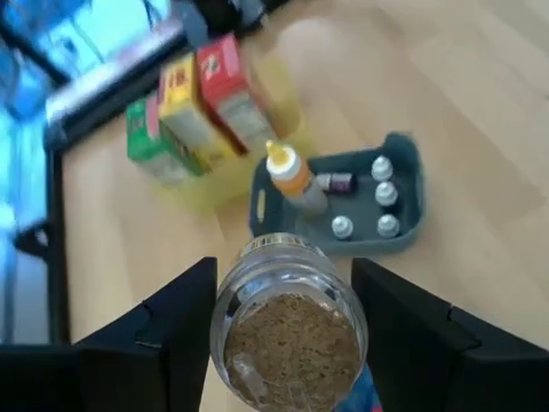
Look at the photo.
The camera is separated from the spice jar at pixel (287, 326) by 3.2 inches.
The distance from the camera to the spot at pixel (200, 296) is 3.1 inches.
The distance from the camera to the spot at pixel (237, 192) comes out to 17.3 inches.
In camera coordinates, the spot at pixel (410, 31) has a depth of 17.9 inches.
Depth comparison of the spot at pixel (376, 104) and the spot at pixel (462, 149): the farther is the spot at pixel (376, 104).
